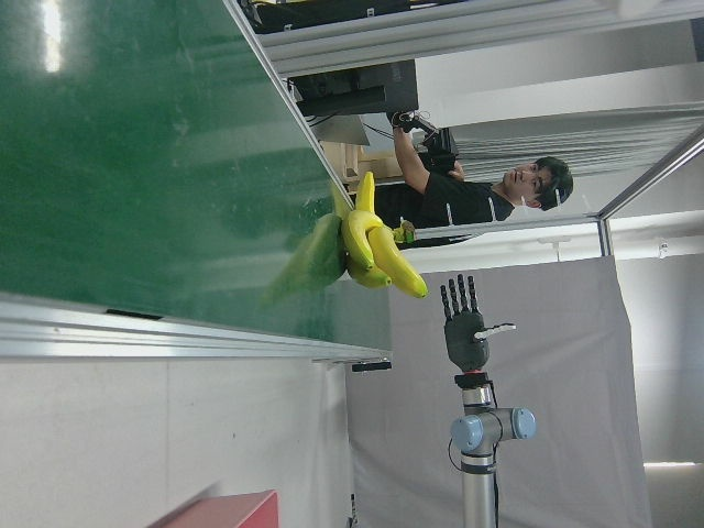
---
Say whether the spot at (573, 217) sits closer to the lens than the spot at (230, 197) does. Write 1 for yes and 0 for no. 0
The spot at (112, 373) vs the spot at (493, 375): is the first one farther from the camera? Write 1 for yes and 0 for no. 0
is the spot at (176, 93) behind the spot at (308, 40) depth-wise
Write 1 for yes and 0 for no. 0
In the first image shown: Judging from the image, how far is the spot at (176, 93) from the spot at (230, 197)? The distance is about 8.8 centimetres.
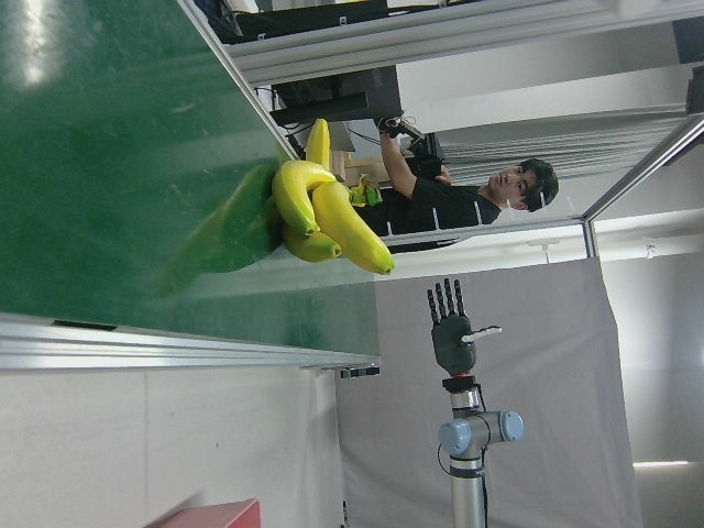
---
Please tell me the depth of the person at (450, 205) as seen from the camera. I'd say 199.2 centimetres.
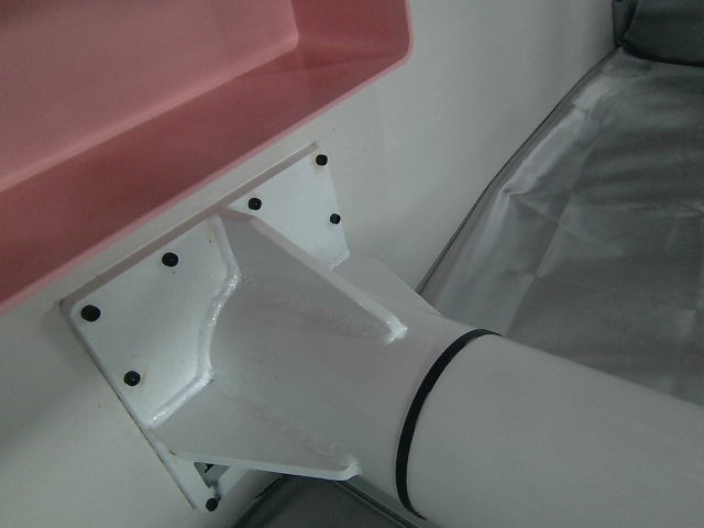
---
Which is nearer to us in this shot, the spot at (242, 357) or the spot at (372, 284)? The closer one is the spot at (242, 357).
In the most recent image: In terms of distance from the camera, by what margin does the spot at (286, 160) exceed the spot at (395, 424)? Just about 14.1 centimetres.
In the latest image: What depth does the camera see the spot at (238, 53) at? Roughly 36.6 centimetres.
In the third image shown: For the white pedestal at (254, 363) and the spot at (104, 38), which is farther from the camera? the white pedestal at (254, 363)
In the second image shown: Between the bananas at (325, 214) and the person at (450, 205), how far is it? About 141.5 centimetres.
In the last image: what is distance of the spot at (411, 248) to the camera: Looks like 64.9 centimetres.
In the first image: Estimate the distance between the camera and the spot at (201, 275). 31.3 centimetres or so.
